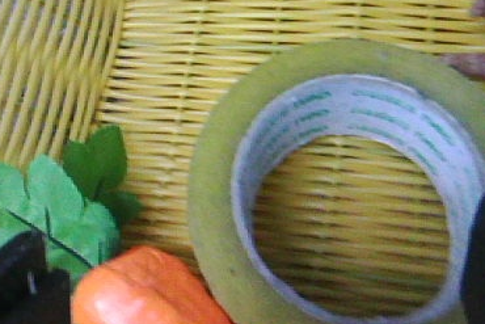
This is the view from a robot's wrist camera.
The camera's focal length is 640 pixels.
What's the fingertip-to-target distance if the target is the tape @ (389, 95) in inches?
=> 5.0 inches
